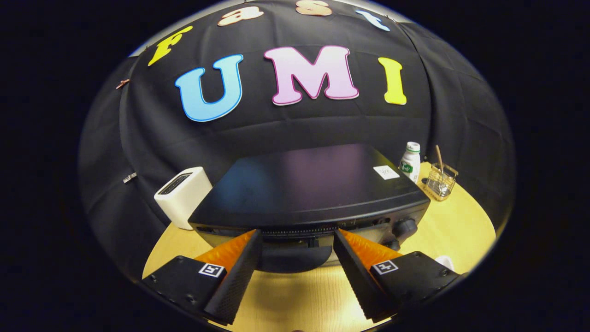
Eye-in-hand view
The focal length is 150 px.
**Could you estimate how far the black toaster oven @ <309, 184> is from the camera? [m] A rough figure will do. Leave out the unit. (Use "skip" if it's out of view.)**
0.21

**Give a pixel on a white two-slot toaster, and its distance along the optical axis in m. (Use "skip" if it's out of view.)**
<182, 196>, 0.33 metres

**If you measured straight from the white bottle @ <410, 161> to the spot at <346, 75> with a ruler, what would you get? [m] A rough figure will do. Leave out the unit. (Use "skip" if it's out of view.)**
0.48

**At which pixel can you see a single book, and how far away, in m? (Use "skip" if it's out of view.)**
skip

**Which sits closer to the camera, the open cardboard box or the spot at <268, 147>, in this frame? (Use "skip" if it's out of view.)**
skip

